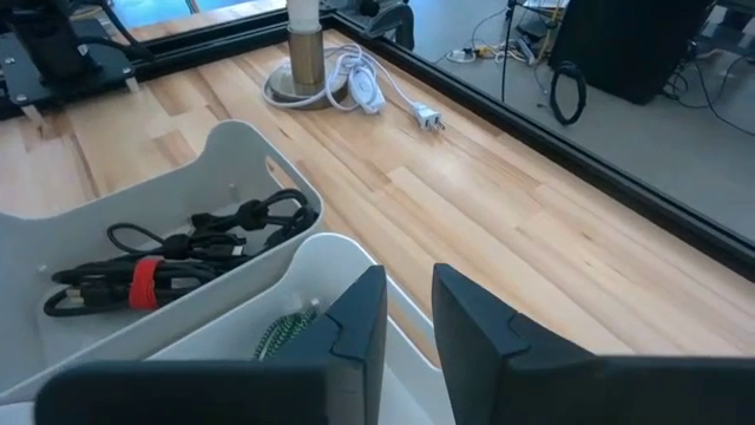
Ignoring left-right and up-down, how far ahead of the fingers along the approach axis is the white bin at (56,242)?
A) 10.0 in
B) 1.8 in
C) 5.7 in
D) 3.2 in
C) 5.7 in

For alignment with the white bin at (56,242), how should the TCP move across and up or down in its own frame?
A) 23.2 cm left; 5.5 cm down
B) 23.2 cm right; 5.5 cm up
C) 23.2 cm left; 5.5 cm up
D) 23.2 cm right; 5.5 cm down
A) 23.2 cm left; 5.5 cm down

